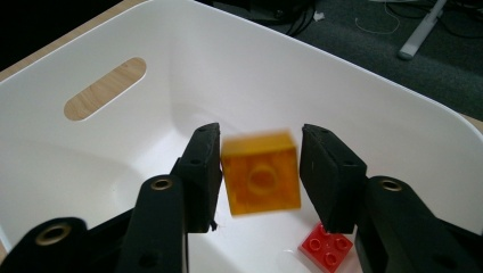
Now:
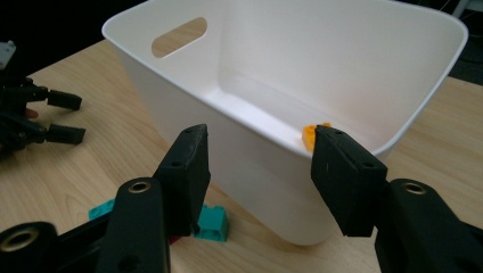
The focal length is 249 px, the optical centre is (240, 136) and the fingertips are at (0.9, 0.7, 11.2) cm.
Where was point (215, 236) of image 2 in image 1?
out of view
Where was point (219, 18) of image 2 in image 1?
[162, 54]
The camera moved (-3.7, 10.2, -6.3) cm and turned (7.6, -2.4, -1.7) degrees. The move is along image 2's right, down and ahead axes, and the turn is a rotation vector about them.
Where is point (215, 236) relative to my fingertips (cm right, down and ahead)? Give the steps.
In image 1: out of view, so can't triangulate
Estimated depth ≈ 22.9 cm
Right of the camera = (x − centre x) × depth ÷ focal length = (215 − 240) × 22.9 ÷ 249 = -2.3 cm
Down from the camera = (y − centre y) × depth ÷ focal length = (236 − 136) × 22.9 ÷ 249 = 9.2 cm
From the fingertips = (right, down, depth) − fingertips = (-2.3, 9.2, 22.9) − (0.9, 0.7, 11.2) = (-3.2, 8.5, 11.7) cm
Between the fingers? no
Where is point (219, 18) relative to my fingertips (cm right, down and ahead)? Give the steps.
In image 1: (162, 54)
Lens distortion: small
Without the rotation = (162, 54) rotated by (-7.6, 2.4, 1.7) degrees = (178, 88)
Disparity in y = 88 − 18 = 70 px
Pixels from centre = 88 − 136 = -48 px
Depth = (focal length × move down − pixels from centre × move ahead) ÷ disparity = (249 × 10.2 − (-48) × (-6.3)) ÷ 70 = (2539.8 − 302.4) ÷ 70 = 2237.4 ÷ 70 = 32.0 cm
Right of the camera ≈ -2.8 cm
Down from the camera ≈ -15.3 cm
From the fingertips = (right, down, depth) − fingertips = (-2.8, -15.3, 32.0) − (0.9, 0.7, 11.2) = (-3.7, -16.0, 20.8) cm
Between the fingers? no
